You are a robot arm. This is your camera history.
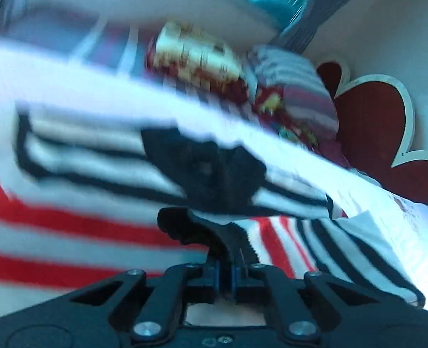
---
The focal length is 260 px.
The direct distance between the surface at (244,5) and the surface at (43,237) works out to 6 feet.
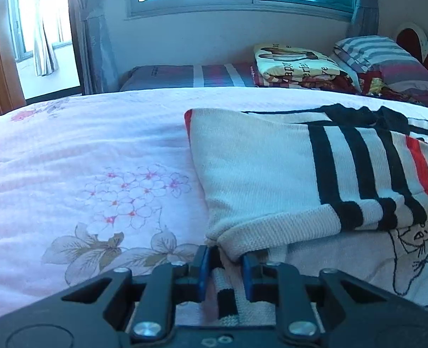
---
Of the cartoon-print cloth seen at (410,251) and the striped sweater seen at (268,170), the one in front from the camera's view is the cartoon-print cloth.
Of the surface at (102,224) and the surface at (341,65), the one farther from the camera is the surface at (341,65).
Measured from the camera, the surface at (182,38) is 5 feet away.
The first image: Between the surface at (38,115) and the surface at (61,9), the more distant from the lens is the surface at (61,9).
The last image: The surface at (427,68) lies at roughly 4 feet from the camera.
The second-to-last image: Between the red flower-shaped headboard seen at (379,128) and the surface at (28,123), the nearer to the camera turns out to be the surface at (28,123).
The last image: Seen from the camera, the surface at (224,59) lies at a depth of 5 feet.
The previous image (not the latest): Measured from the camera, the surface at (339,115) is 5 feet away.
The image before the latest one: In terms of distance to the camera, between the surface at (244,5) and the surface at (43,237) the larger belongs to the surface at (244,5).
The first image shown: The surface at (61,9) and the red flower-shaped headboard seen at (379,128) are 7 feet apart.
